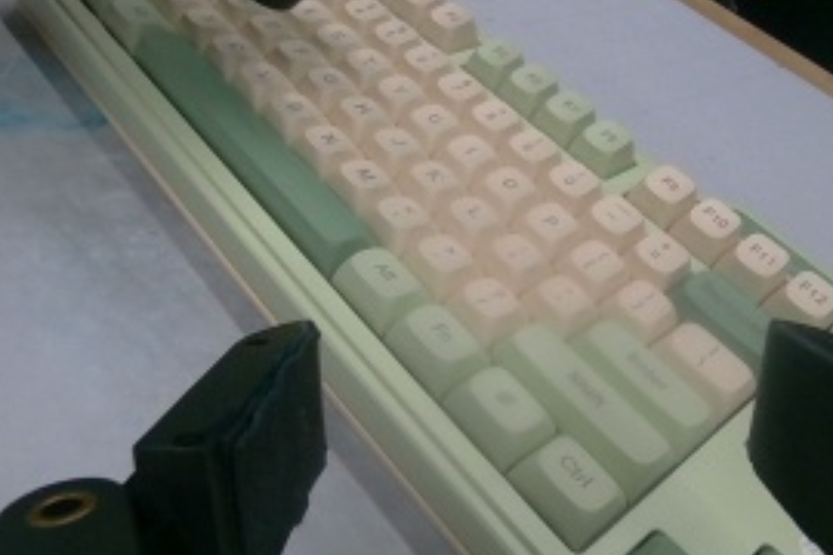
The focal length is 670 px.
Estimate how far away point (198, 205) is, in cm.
19.6
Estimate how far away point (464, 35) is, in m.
0.260
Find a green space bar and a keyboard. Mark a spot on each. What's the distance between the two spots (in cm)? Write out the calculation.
Green space bar: at (303, 205), depth ≈ 18.3 cm
Keyboard: at (535, 288), depth ≈ 18.4 cm
Offset in the image plane ≈ 6.7 cm
Depth offset = 18.4 − 18.3 = 0.1 cm
Total distance = √(offset in the image plane² + depth offset²) = √(6.7² + 0.1²) = 6.7 cm
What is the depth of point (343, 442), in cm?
17.1
